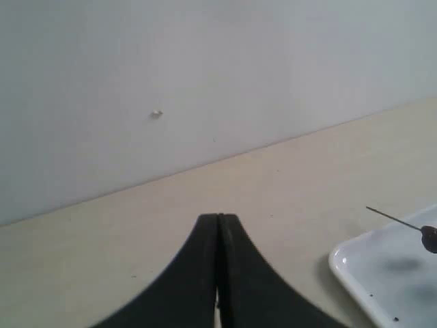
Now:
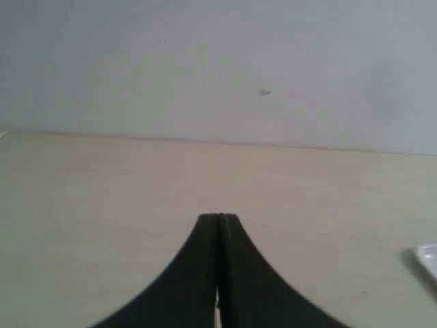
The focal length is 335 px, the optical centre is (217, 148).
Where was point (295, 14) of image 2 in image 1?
[145, 27]
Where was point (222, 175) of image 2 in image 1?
[127, 228]
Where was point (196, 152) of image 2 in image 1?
[104, 207]
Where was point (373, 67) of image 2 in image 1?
[257, 52]
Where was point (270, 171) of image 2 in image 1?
[183, 203]
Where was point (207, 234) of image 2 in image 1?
on the gripper
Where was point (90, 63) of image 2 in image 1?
out of view
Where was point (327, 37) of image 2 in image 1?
[193, 39]
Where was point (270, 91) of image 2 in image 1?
[160, 115]
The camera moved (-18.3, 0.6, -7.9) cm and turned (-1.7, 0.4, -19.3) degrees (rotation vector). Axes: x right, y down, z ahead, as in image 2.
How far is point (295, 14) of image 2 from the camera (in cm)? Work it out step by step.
Match in image 1: (145, 27)
Lens distortion: small
With the camera's turn undone = (145, 27) rotated by (1.7, -0.4, 19.3) degrees = (188, -2)
Shift in x = 188 − 295 = -107 px
Pixels from centre = 188 − 217 = -29 px
Depth = (focal length × move right − pixels from centre × move ahead) / shift = (335 × (-18.3) − (-29) × (-7.9)) / (-107) = (-6130.5 − 229.1) / (-107) = -6359.6 / (-107) = 59.4 cm
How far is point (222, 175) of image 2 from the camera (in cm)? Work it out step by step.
Match in image 1: (127, 228)
Lens distortion: small
With the camera's turn undone = (127, 228) rotated by (1.7, -0.4, 19.3) degrees = (105, 183)
Shift in x = 105 − 222 = -117 px
Pixels from centre = 105 − 217 = -112 px
Depth = (focal length × move right − pixels from centre × move ahead) / shift = (335 × (-18.3) − (-112) × (-7.9)) / (-117) = (-6130.5 − 884.8) / (-117) = -7015.3 / (-117) = 60.0 cm
